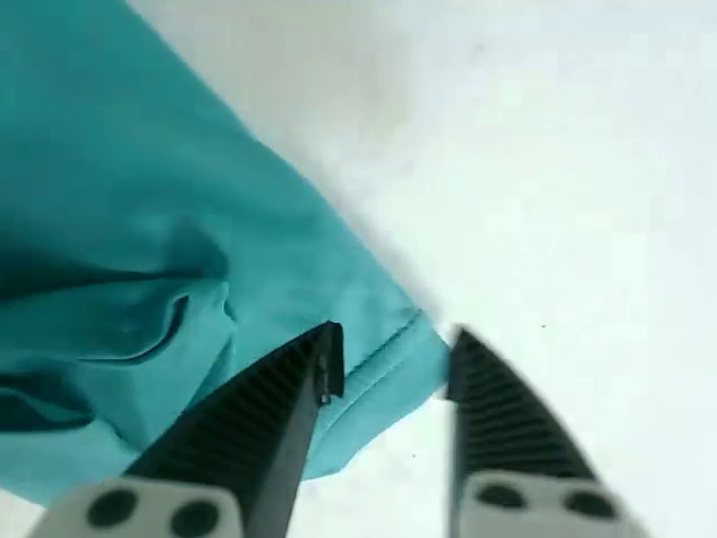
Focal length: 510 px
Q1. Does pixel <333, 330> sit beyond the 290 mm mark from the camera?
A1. nope

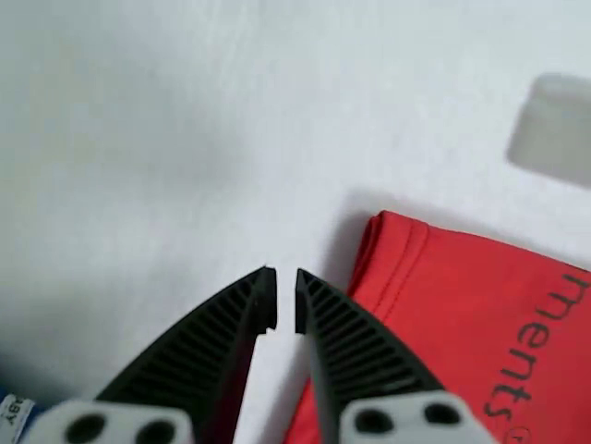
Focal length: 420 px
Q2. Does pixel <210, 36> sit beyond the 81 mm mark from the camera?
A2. yep

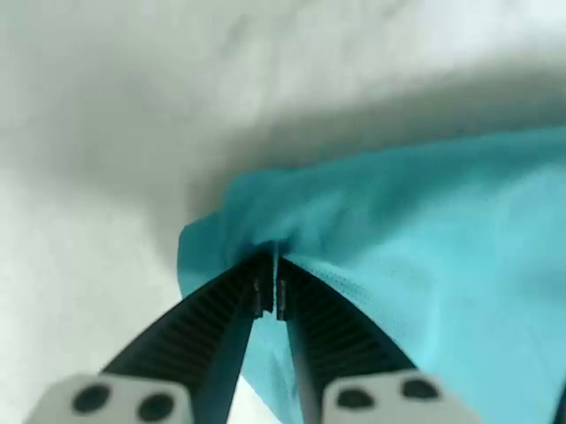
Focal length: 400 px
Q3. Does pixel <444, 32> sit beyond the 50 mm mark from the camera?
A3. yep

